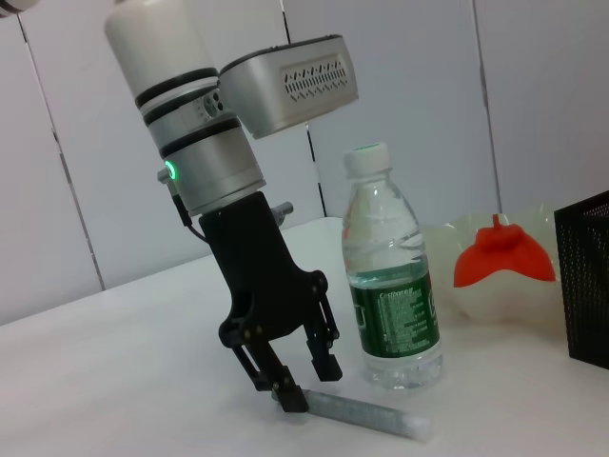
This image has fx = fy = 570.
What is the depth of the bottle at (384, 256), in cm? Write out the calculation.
True size ≈ 18.1 cm
Edge pixels: (363, 146), (411, 387)
Size in the image = √((411 − 363)² + (387 − 146)²) = 246 px
Distance from the camera = focal length × true size ÷ size in the image = 570 × 18.1 ÷ 246 = 41.9 cm
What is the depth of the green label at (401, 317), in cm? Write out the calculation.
True size ≈ 5.7 cm
Edge pixels: (358, 325), (435, 311)
Size in the image = √((435 − 358)² + (325 − 311)²) = 78 px
Distance from the camera = focal length × true size ÷ size in the image = 570 × 5.7 ÷ 78 = 41.7 cm
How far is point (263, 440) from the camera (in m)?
0.40
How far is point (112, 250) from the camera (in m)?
0.90
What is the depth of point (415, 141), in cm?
81.8
